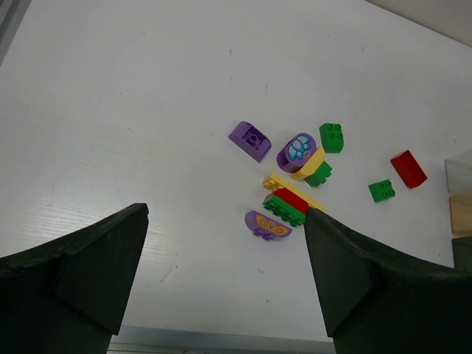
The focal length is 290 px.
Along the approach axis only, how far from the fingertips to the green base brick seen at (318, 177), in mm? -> About 201 mm
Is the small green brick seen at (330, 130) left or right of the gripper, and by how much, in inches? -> 6.4 in to the right
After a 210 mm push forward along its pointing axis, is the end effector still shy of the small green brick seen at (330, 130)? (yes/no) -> Yes
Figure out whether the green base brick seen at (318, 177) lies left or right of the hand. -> Right
